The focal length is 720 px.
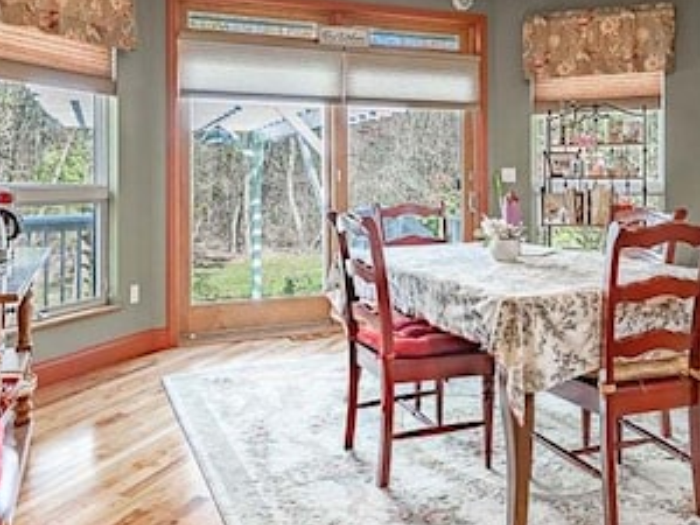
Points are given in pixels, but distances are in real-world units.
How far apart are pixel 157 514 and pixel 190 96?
291 centimetres

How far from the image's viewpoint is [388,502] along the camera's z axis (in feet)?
8.46

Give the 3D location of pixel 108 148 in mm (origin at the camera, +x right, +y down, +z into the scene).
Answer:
(-1470, -710, 4413)

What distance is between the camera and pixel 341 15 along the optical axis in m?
4.98

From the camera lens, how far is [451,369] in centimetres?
264

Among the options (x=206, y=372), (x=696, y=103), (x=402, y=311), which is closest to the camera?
(x=402, y=311)

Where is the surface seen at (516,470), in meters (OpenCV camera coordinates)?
(0.50, 0.61, 2.22)

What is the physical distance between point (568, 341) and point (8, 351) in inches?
96.3

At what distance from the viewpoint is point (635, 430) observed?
2922mm

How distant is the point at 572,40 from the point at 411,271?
3193 millimetres

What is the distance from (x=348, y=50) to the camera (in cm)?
500

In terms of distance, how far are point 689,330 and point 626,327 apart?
8.0 inches

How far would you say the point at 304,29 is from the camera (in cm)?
494

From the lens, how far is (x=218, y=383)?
157 inches

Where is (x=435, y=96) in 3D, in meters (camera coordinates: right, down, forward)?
(0.64, -1.25, 5.29)

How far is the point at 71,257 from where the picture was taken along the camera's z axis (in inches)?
170

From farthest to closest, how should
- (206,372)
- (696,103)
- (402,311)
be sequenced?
(696,103) > (206,372) > (402,311)

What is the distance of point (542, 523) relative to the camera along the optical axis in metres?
2.40

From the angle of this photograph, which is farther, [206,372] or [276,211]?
[276,211]

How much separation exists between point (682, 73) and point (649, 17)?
471mm

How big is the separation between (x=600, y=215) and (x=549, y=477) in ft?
9.59

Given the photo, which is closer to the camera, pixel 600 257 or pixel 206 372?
pixel 600 257

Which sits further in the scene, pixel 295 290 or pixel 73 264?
pixel 295 290
